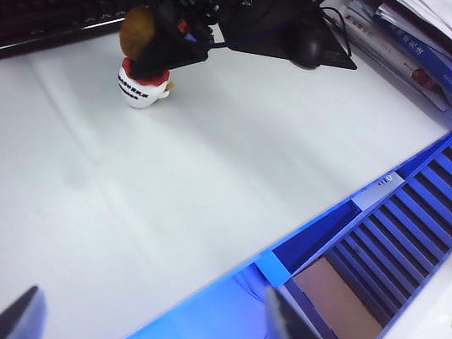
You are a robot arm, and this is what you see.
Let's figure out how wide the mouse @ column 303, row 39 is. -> approx. 0.066m
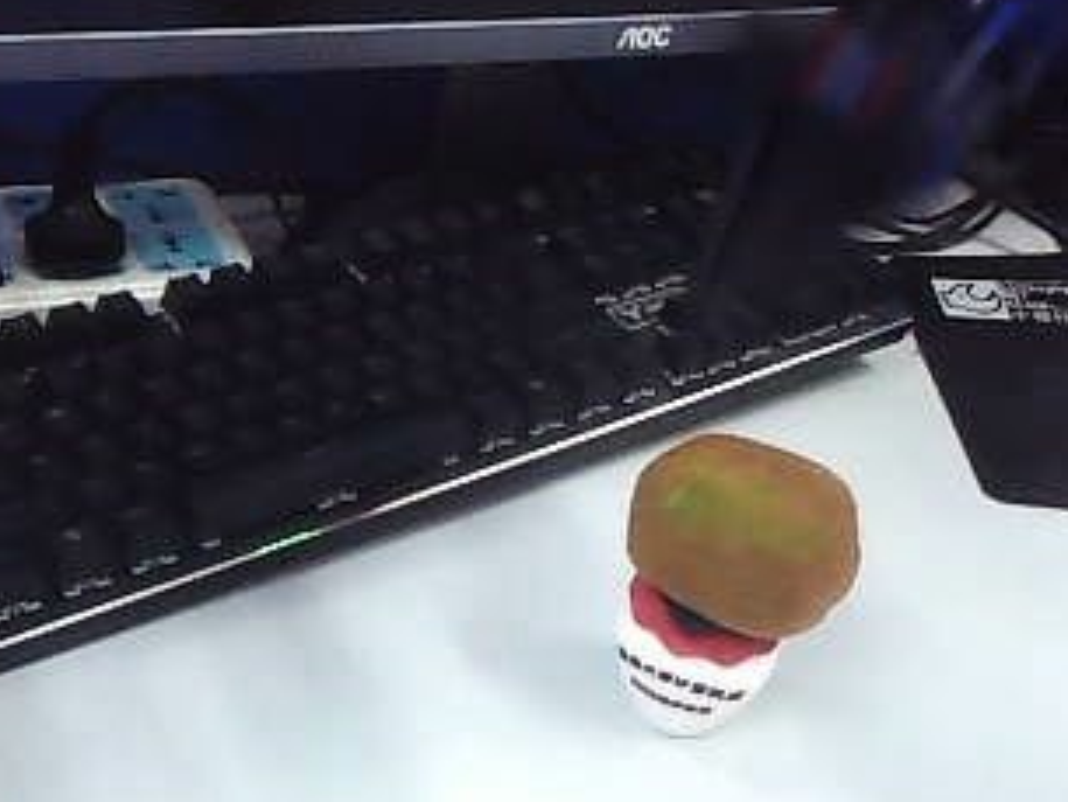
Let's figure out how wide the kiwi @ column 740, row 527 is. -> approx. 0.067m
